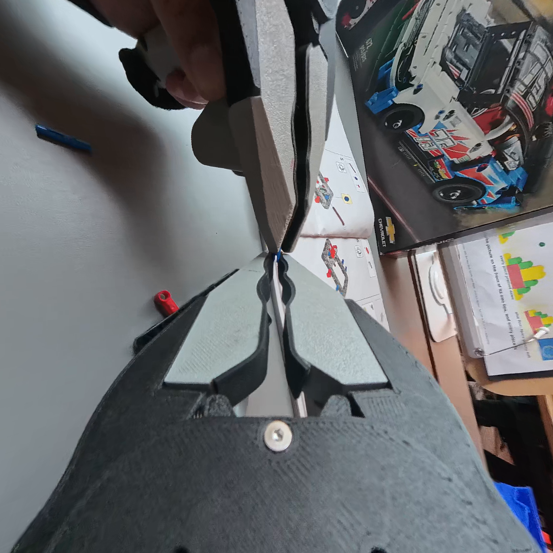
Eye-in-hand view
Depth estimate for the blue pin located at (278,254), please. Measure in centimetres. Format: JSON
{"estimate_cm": 12.6}
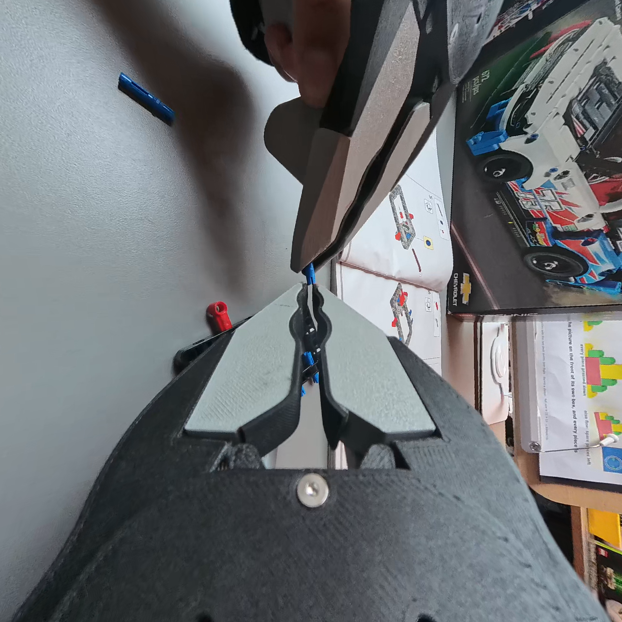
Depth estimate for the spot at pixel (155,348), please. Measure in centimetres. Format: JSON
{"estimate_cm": 12.6}
